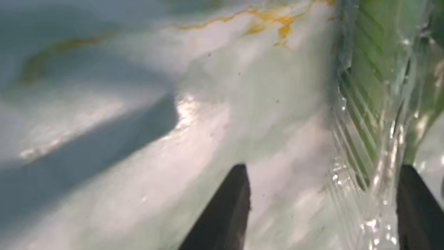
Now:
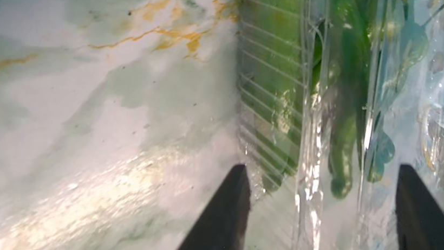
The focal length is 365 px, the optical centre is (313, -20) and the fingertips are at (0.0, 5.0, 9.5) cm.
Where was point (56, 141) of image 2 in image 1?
[126, 144]
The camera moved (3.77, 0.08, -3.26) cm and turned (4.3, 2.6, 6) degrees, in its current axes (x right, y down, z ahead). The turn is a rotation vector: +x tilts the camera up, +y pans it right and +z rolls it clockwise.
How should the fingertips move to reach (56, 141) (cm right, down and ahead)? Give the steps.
Same point in image 1: (126, 144)
Lens distortion: small
With the camera's turn undone = (126, 144) rotated by (-4.3, -2.6, -6) degrees = (117, 204)
Shift in y = 204 - 141 = 63 px
Pixels from centre = 204 - (-20) = 224 px
Depth = (focal length * move down - pixels from centre * move ahead) / shift = (365 * 0.08 - 224 * (-3.26)) / 63 = (29.2 - (-730.24)) / 63 = 759.44 / 63 = 12.1 cm
Right of the camera: about -8.6 cm
Down from the camera: about 5.0 cm
Offset = (right, down, depth) - fingertips = (-8.6, 5.0, 12.1) - (0.0, 5.0, 9.5) = (-8.6, 0.0, 2.6) cm
Between the fingers? no
